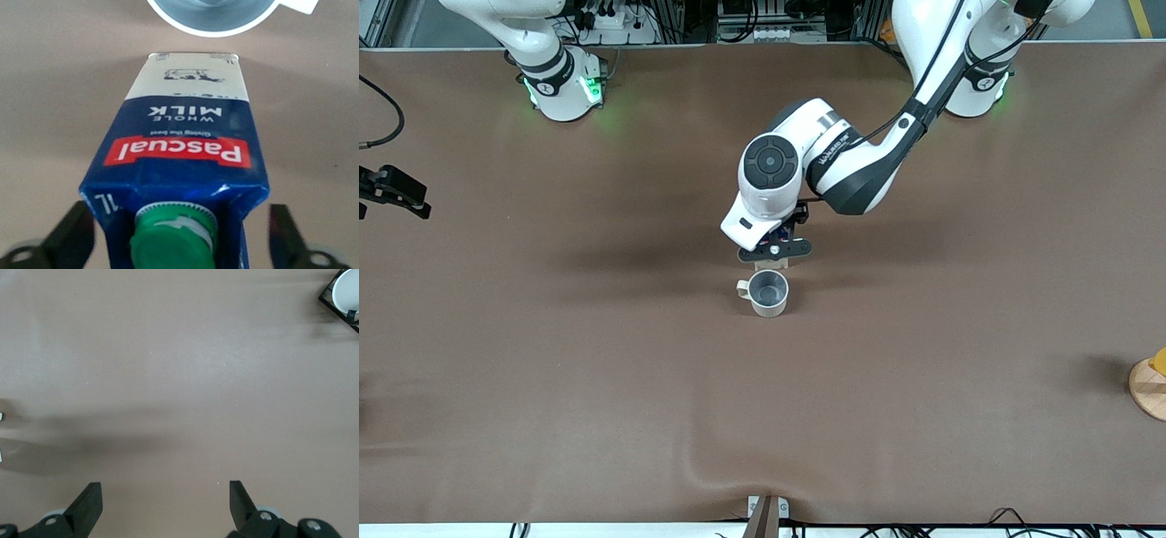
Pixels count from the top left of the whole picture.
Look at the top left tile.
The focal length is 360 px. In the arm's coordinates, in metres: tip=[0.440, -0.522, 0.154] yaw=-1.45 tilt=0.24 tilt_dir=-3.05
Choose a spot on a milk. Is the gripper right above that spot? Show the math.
Milk: at (184, 145)
Spot straight below the gripper: (193, 104)
Error right in the image ≈ 0.003 m
Error up in the image ≈ 0.045 m (as if seen from straight overhead; perspective puts the point's pixel below the landing spot)
Image right, in the arm's axes = (cos(yaw), sin(yaw)) = (cos(-1.45), sin(-1.45)) = (0.121, -0.993)
Image up, in the arm's axes = (-sin(yaw), cos(yaw)) = (0.993, 0.121)
Move = error right · image right + error up · image up = 0.003 · (0.121, -0.993) + 0.045 · (0.993, 0.121) = (0.045, 0.002) m
Goal = tip + move = (0.440, -0.522) + (0.045, 0.002) = (0.485, -0.520) m
Distance to move = √(0.045² + 0.002²) = 0.045 m
Lined up (within 0.02 m)? 0.045 ≥ 0.02, so no
